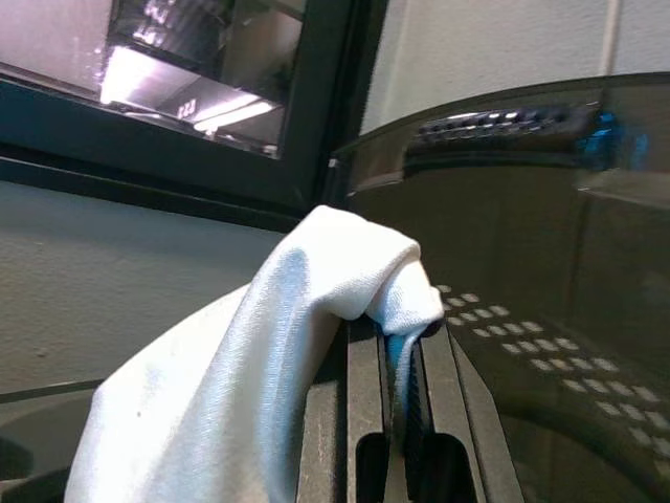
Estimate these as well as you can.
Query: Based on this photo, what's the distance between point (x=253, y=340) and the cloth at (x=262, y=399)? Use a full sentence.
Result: Between point (x=253, y=340) and the cloth at (x=262, y=399), the distance is 0.011 metres.
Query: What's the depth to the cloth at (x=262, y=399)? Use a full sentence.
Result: Seen from the camera, the cloth at (x=262, y=399) lies at a depth of 0.079 metres.
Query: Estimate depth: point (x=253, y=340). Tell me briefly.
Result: Point (x=253, y=340) sits 0.082 metres from the camera.
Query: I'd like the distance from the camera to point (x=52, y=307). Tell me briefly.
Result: Judging by eye, point (x=52, y=307) is 0.506 metres from the camera.
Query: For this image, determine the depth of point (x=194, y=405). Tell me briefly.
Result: Point (x=194, y=405) has a depth from the camera of 0.082 metres.
